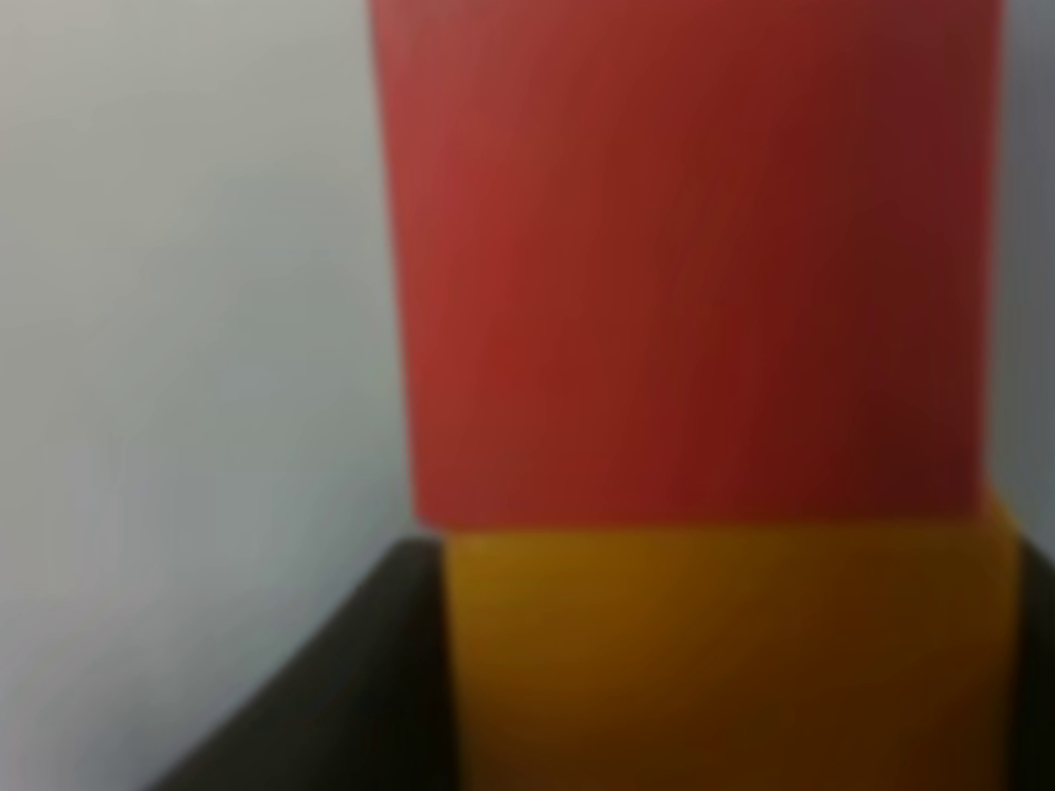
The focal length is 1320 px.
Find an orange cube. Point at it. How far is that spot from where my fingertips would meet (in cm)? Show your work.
Where the fingertips would meet: pixel (685, 617), depth ≈ 12.0 cm
Orange cube: pixel (730, 655), depth ≈ 10.0 cm
Forward = object depth − fingertip depth = 10.0 − 12.0 = -2.0 cm
Right of the fingertips ≈ 0.3 cm
Down from the fingertips ≈ -0.2 cm
Straight-line distance = √(forward² + right² + down²) = √((-2.0)² + 0.3² + (-0.2)²) = 2.0 cm
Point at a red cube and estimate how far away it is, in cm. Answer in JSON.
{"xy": [686, 212], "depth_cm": 8.8}
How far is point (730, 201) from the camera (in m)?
0.09
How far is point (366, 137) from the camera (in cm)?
11.5
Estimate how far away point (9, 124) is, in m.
0.11
